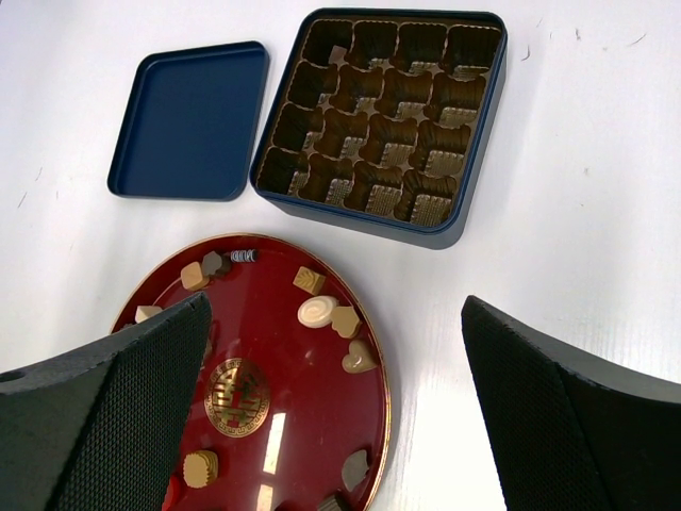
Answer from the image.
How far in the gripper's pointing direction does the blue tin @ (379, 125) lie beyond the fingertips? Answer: About 24.4 centimetres.
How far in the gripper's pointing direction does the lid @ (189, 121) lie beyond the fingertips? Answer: About 34.7 centimetres.
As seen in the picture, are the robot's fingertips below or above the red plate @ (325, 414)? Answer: The robot's fingertips appear above the red plate @ (325, 414) in the picture.
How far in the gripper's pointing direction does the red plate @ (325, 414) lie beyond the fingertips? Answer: About 4.1 centimetres.
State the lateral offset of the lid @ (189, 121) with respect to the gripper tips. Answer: Probably 17.7 centimetres left.
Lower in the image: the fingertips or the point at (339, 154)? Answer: In the image, the fingertips appear lower than the point at (339, 154).
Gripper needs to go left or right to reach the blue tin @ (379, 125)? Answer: From what I can see, right.
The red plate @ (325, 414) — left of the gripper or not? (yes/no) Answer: Yes
